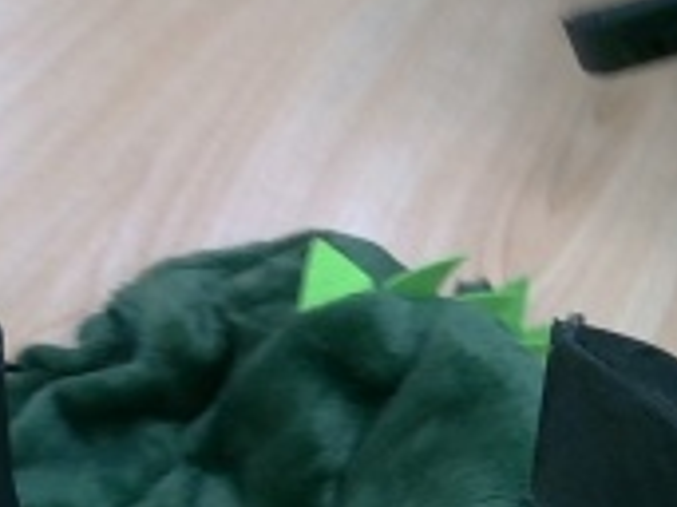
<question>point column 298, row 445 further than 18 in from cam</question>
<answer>Nope</answer>
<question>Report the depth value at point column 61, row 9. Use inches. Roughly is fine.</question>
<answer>Approximately 14 in</answer>
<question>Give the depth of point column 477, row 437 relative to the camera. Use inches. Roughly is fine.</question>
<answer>Approximately 7 in</answer>
